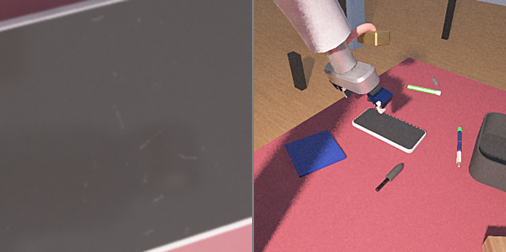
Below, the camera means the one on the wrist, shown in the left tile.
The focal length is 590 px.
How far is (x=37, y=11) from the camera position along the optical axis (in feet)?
0.494

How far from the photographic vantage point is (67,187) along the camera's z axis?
0.491ft

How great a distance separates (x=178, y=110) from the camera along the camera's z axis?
0.507 feet

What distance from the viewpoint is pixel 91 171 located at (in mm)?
151

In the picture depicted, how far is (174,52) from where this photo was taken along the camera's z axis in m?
0.152
